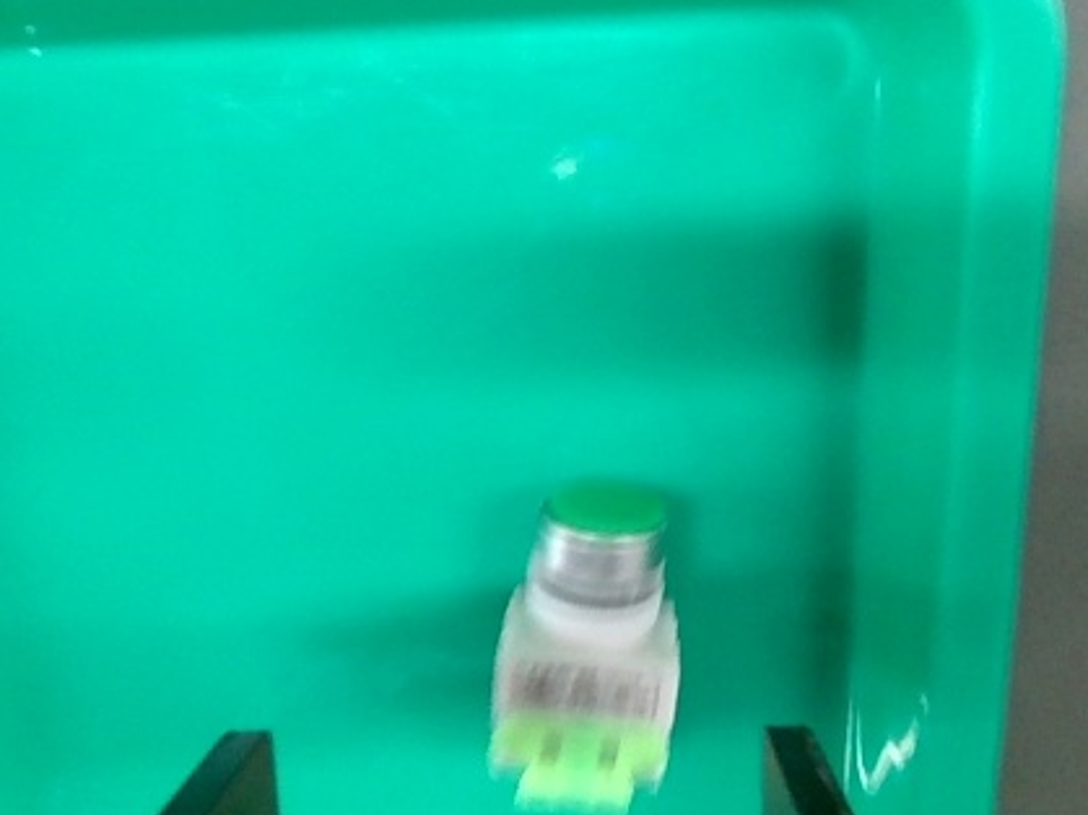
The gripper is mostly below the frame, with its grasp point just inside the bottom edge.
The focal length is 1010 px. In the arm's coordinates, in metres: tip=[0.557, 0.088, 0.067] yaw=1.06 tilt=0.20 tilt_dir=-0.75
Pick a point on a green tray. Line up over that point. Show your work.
Green tray: pixel (227, 229)
Going straight down, the gripper lands at: (543, 678)
Offset right in the image ≈ -0.064 m
Offset up in the image ≈ 0.088 m
Image right, in the arm's axes = (cos(yaw), sin(yaw)) = (cos(1.06), sin(1.06)) = (0.489, 0.872)
Image up, in the arm's axes = (-sin(yaw), cos(yaw)) = (-0.872, 0.489)
Move = offset right * image right + offset up * image up = -0.064 * (0.489, 0.872) + 0.088 * (-0.872, 0.489) = (-0.108, -0.013) m
Target = tip + move = (0.557, 0.088) + (-0.108, -0.013) = (0.449, 0.075) m
Length of the move = sqrt((-0.108)^2 + (-0.013)^2) = 0.109 m
Already lined up (within 0.02 m)? 0.109 >= 0.02, so no
